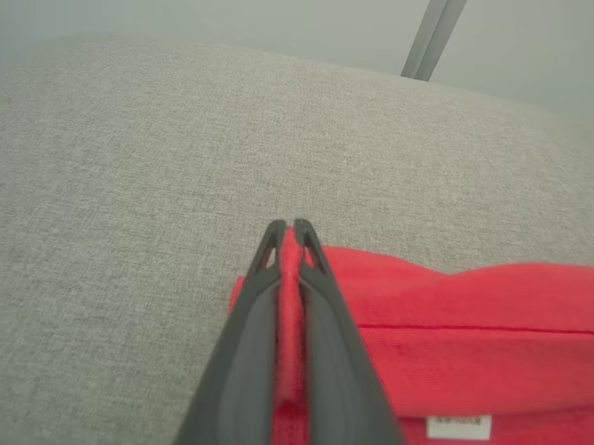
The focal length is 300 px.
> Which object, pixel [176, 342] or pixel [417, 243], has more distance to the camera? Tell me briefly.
Pixel [417, 243] lies farther out.
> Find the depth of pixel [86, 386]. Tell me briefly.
That's 103 millimeters.
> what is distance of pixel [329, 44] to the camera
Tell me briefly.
606 millimeters from the camera.
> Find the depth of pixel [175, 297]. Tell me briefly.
It's roughly 126 millimeters from the lens.
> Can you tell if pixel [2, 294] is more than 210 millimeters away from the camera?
no
